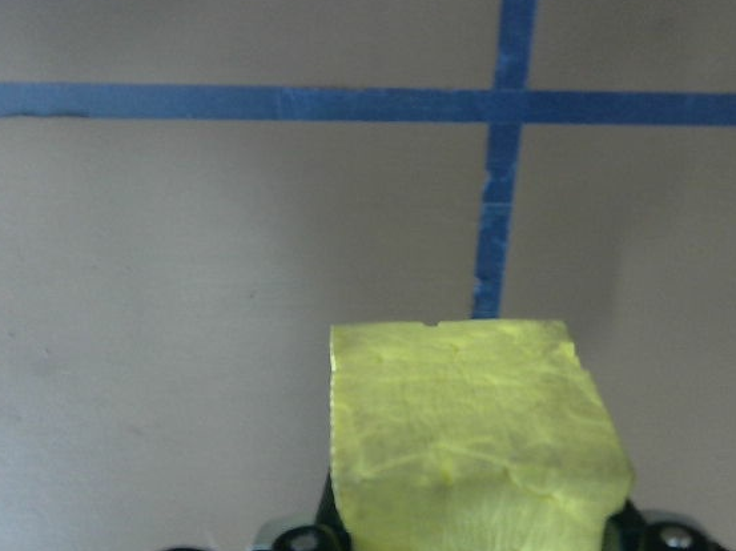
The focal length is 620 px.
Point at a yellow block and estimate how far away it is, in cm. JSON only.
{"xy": [479, 463], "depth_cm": 11.5}
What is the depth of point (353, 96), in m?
0.178
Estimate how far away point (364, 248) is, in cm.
20.0
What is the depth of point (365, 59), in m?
0.174
